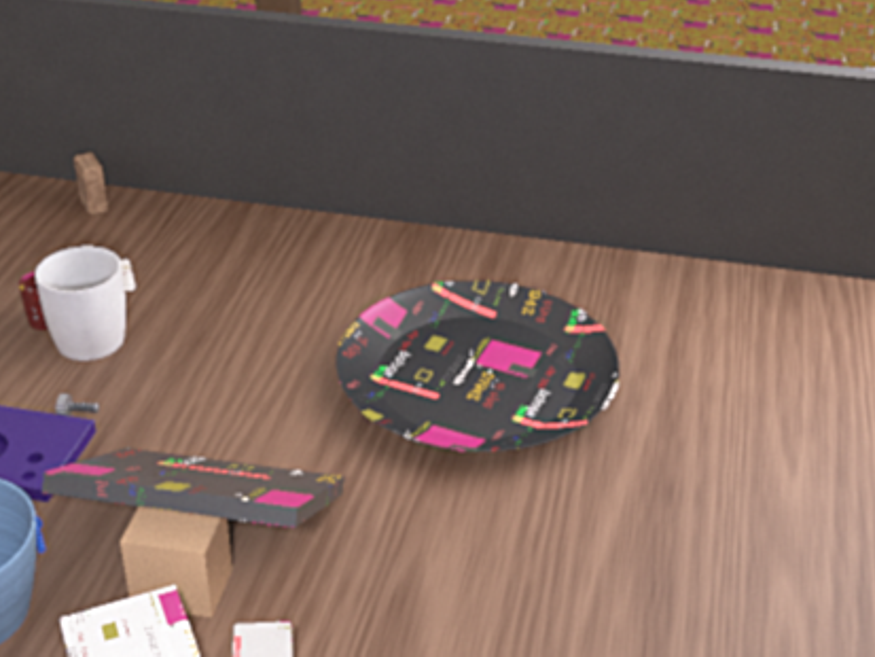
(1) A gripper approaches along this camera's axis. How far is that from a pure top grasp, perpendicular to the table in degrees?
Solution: 55 degrees
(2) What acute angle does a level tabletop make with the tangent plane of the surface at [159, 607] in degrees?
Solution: 0 degrees
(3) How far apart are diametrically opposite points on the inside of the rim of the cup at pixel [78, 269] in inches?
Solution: 2.7 inches
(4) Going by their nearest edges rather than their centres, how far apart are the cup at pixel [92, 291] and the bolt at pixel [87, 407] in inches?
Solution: 2.5 inches
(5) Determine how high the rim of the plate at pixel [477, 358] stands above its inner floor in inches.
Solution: 0.7 inches
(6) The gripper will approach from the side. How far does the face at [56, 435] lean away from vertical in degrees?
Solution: 90 degrees
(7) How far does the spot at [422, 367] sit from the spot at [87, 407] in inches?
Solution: 11.1 inches
